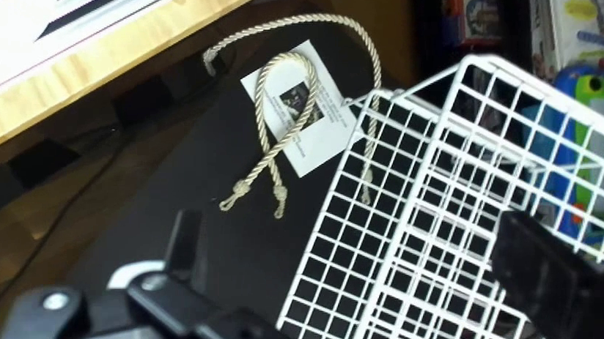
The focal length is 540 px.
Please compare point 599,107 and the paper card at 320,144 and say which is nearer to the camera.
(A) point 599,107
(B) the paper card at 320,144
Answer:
B
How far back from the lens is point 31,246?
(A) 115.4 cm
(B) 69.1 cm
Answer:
A
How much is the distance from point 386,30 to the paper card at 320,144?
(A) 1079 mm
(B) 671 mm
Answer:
B
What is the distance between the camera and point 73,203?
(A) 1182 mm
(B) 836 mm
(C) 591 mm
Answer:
A
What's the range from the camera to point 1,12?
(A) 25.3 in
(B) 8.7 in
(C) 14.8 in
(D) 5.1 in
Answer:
C
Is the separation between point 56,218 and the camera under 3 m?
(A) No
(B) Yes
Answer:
B
